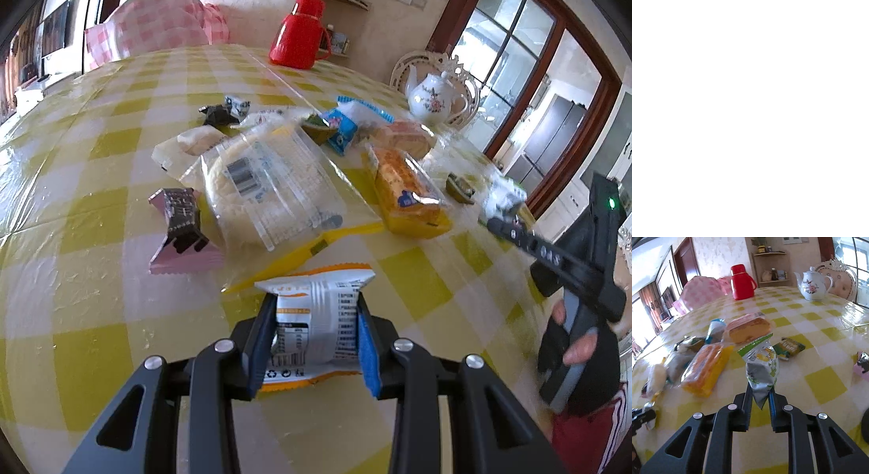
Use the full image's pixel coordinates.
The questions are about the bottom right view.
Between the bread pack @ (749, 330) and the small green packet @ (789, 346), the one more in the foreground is the small green packet.
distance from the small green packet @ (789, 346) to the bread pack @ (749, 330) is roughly 3.8 inches
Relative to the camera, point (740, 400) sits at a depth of 3.4 inches.
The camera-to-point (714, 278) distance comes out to 45.6 inches.
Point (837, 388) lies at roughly 4.8 inches from the camera.
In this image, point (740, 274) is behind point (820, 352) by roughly 13.8 inches.
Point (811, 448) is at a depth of 3.1 inches.
